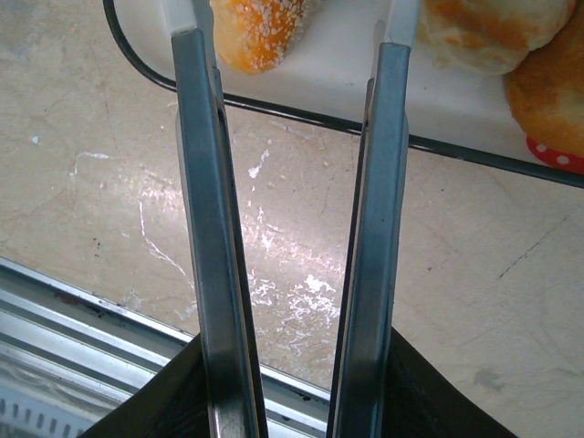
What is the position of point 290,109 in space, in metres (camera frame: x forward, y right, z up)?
(0.182, -0.001, 0.055)

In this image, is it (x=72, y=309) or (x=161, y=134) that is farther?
(x=72, y=309)

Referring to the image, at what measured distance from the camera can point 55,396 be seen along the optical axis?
0.931 feet

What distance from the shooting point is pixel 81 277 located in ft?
0.81

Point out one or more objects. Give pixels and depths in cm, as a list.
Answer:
- tray (301, 110): 18.3 cm

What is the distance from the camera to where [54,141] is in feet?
0.71

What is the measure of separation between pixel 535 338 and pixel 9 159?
1.168 ft

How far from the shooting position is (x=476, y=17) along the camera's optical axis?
136 millimetres

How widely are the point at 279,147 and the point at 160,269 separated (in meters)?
0.12

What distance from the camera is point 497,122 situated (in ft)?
0.61

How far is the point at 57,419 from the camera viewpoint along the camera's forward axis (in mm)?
292

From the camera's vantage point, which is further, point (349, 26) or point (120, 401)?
point (120, 401)

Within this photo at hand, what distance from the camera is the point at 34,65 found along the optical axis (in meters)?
0.20

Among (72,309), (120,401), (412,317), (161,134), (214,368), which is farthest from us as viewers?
(120,401)

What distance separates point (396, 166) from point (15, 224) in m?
0.26

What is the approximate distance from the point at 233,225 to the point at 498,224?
18.5 cm

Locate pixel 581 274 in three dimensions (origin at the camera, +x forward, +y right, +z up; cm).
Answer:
(21.3, 17.4, -3.4)

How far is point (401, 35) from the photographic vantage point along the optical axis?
0.274 ft
